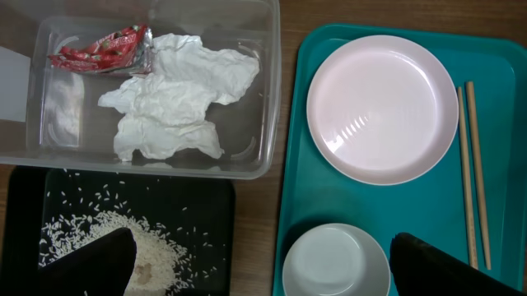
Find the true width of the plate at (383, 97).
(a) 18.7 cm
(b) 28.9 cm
a
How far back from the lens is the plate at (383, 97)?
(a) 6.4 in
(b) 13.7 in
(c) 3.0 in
b
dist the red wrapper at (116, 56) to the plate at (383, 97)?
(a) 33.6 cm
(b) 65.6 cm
a
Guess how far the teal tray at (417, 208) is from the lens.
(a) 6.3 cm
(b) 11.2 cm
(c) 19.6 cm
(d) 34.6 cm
d
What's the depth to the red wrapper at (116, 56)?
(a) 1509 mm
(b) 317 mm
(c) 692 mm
b
